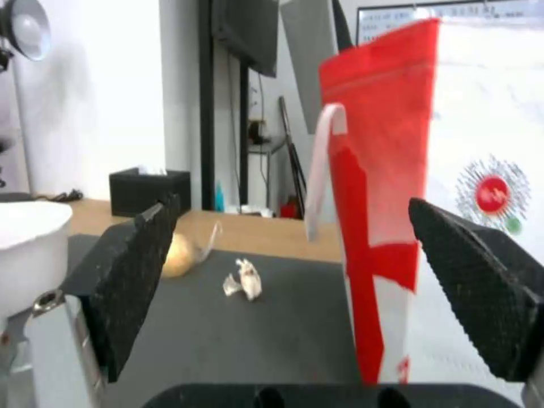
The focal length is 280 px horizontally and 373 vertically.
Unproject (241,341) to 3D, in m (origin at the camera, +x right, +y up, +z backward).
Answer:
(-0.044, -0.149, -0.388)

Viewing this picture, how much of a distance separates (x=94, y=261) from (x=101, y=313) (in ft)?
0.047

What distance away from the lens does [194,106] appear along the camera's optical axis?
41.97 inches

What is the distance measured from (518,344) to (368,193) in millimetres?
189

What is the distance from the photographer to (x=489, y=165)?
0.668 feet

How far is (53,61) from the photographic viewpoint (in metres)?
0.915

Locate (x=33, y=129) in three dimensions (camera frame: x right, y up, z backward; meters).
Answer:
(-0.848, 0.190, -0.968)

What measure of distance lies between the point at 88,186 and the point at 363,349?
1026mm

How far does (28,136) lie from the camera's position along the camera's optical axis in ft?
3.203

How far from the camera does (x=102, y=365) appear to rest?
0.075 meters

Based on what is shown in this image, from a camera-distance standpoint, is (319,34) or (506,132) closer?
(506,132)

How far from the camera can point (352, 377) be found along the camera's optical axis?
0.339m

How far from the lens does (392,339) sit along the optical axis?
0.778 feet

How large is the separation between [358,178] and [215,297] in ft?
1.028

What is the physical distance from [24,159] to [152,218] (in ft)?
3.970

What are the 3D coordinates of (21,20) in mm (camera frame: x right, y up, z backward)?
(-674, 364, -737)

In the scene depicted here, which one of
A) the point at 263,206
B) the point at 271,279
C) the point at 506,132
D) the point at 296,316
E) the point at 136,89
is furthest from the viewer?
the point at 263,206

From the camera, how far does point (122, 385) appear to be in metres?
0.318

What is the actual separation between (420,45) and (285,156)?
273.6cm

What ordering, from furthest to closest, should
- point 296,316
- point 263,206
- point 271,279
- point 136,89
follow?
1. point 263,206
2. point 136,89
3. point 271,279
4. point 296,316

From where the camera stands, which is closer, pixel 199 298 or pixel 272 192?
pixel 199 298

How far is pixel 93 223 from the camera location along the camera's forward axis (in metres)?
0.764

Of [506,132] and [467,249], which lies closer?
[467,249]
